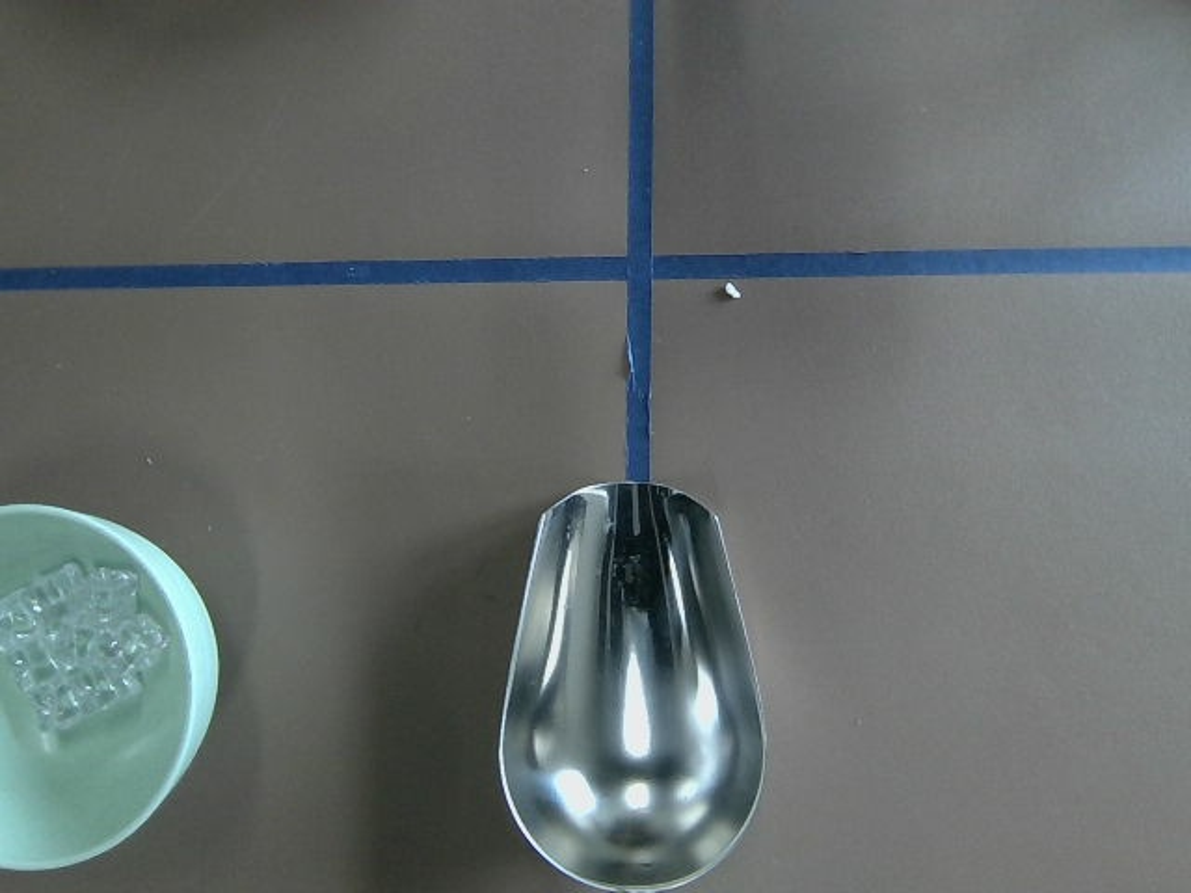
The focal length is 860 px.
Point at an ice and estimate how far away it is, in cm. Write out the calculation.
Position in the image: (80, 646)
Opposite edges: (48, 574), (113, 704)
Size in the image = sqrt((113 - 48)^2 + (704 - 574)^2) = 145 px
Physical size: about 6.2 cm
Depth = focal length * physical size / size in the image = 860 * 6.2 / 145 = 36.8 cm
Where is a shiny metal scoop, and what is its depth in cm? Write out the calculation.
Position in the image: (629, 730)
Opposite edges: (508, 687), (756, 687)
Size in the image = 756 - 508 = 248 px
Physical size: about 9.4 cm
Depth = focal length * physical size / size in the image = 860 * 9.4 / 248 = 32.6 cm
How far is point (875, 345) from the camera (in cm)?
35.0
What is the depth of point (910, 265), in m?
0.350
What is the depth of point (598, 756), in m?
0.328
